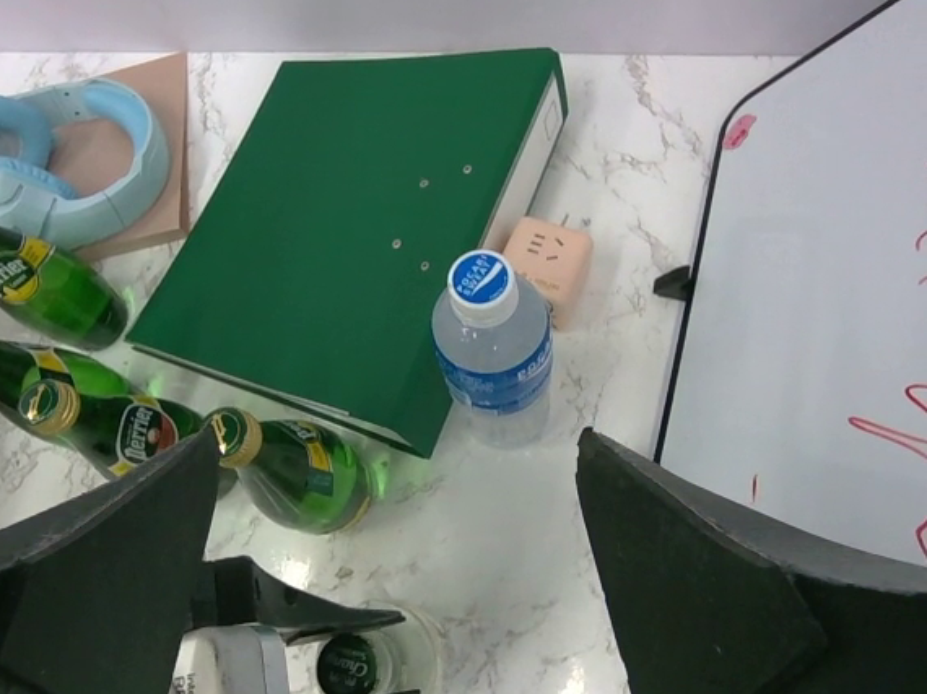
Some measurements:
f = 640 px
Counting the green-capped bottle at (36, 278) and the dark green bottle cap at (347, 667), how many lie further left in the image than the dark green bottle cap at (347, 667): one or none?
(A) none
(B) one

B

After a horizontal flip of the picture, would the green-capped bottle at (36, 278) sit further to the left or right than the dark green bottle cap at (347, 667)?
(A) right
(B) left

A

